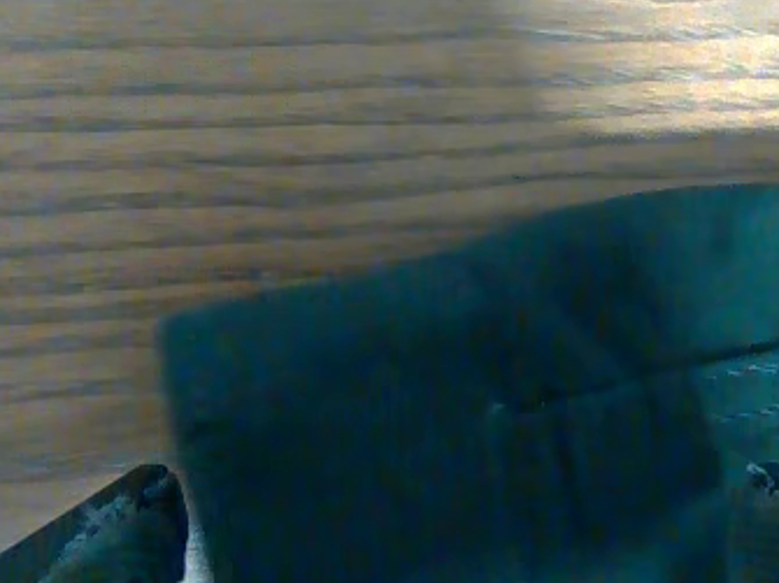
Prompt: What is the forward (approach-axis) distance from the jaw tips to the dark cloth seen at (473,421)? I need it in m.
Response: Around 0.020 m

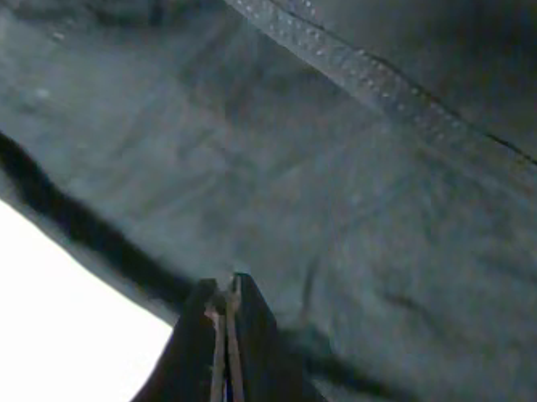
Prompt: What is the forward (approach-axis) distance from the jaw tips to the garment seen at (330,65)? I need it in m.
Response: Around 0.121 m

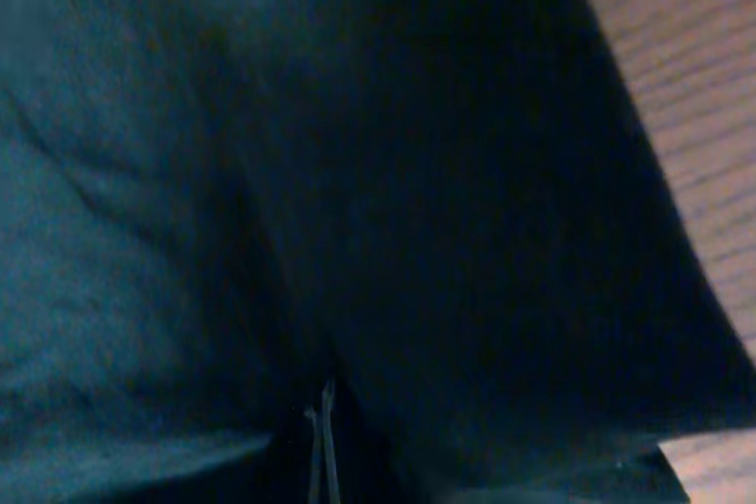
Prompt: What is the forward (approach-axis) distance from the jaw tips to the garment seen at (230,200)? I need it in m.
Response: Around 0.019 m

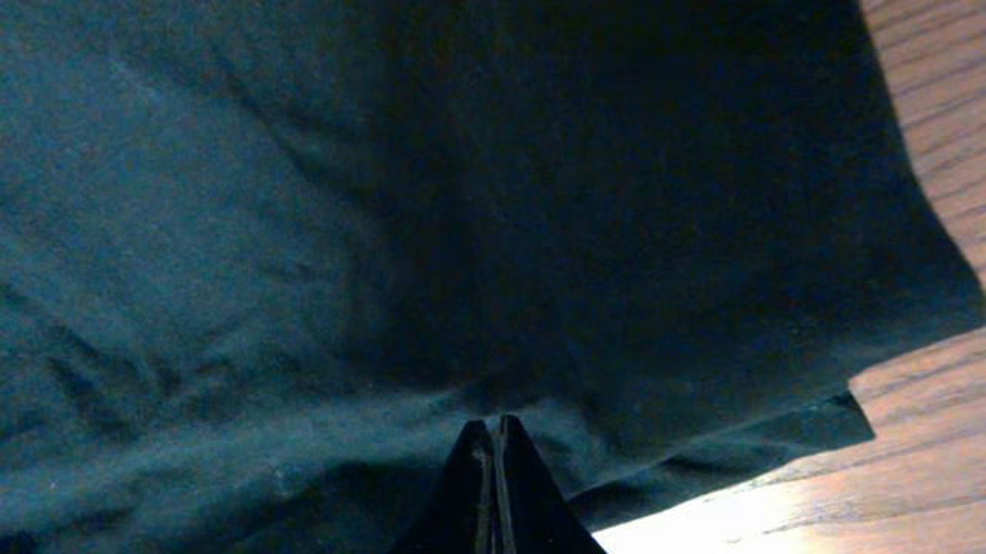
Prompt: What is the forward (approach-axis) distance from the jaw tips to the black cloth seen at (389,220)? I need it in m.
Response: Around 0.024 m

